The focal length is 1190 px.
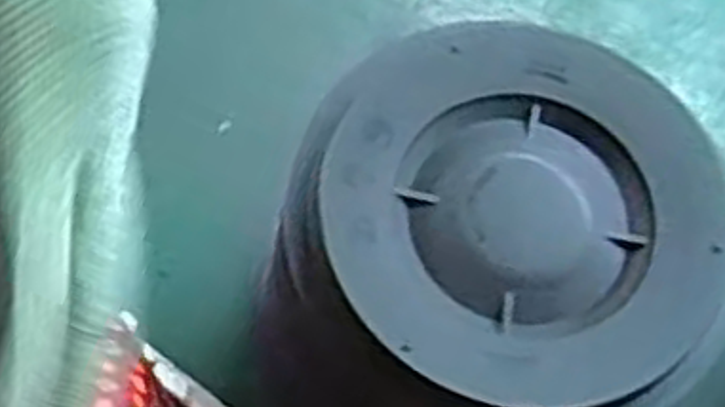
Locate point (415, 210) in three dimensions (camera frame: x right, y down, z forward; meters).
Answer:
(0.014, 0.002, 0.331)

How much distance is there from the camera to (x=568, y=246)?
13.16 inches

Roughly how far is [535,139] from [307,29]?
0.16 m

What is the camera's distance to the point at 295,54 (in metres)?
0.47

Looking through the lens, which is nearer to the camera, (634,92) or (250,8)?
(634,92)

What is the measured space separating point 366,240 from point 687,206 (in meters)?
0.09

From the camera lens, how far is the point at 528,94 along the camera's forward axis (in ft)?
1.14

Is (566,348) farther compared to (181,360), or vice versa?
(181,360)

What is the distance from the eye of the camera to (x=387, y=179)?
1.073 feet

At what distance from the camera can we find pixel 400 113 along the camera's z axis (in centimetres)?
33.3

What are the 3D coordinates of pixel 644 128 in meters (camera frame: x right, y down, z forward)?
(0.075, -0.020, 0.343)

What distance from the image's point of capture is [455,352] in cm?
31.3

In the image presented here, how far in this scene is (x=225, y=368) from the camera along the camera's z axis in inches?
16.68

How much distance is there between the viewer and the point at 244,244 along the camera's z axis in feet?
1.45

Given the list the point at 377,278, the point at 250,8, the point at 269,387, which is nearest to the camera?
the point at 377,278

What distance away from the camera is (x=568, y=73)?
34.8cm

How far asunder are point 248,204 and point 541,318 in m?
0.15

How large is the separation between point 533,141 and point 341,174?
0.06 meters

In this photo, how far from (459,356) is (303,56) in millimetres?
193

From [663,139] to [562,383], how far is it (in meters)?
0.07

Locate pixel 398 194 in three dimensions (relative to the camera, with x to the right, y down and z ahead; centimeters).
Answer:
(0.9, -0.2, 32.9)

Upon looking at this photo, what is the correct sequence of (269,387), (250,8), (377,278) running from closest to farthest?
(377,278)
(269,387)
(250,8)

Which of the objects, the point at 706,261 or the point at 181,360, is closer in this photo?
the point at 706,261
